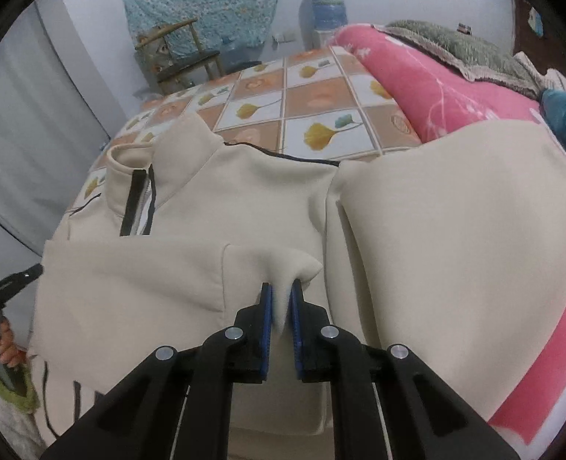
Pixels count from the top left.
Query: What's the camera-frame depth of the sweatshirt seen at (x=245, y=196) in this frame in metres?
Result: 0.194
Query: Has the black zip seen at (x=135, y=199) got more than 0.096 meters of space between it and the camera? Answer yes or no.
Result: Yes.
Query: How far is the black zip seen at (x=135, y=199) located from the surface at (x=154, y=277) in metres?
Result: 0.117
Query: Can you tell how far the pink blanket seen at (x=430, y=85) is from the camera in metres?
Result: 0.211
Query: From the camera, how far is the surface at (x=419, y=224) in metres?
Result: 0.115
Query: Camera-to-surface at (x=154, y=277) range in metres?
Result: 0.148
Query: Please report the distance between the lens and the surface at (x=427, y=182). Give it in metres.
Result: 0.124
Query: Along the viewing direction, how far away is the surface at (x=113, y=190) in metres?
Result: 0.211
